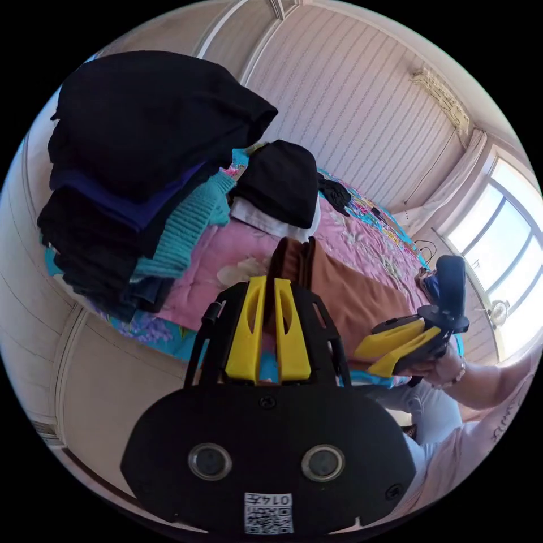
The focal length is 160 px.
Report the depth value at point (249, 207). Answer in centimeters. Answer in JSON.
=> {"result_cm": 40.4}
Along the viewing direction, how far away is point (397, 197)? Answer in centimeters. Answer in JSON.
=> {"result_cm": 187.0}
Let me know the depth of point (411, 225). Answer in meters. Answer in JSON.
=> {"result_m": 1.935}
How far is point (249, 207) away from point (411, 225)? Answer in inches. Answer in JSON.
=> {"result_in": 111.9}
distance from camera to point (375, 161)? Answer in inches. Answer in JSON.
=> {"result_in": 63.2}
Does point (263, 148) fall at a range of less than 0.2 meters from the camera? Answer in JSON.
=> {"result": false}
